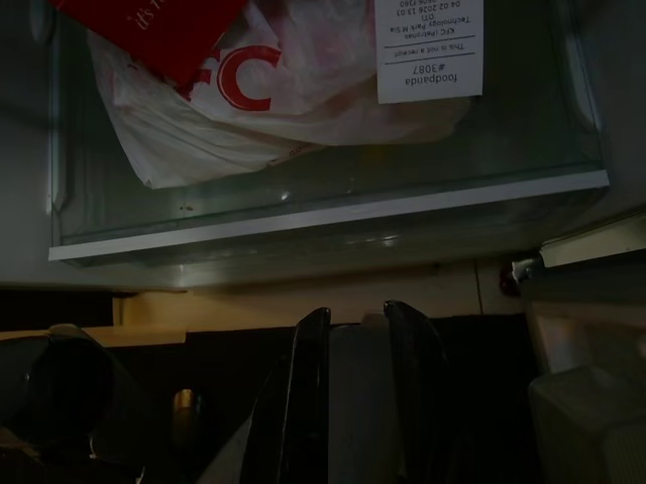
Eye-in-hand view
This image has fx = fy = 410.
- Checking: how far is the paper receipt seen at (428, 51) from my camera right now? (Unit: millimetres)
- About 152 millimetres from the camera.
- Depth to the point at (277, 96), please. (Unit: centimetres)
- It's about 16.7 centimetres away.
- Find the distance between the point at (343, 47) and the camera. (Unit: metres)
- It's 0.161 metres away.
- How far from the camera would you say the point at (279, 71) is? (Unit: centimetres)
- It's roughly 16.3 centimetres from the lens.
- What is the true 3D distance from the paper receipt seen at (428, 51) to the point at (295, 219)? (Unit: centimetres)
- 10.7 centimetres or so.
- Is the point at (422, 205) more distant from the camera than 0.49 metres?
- no
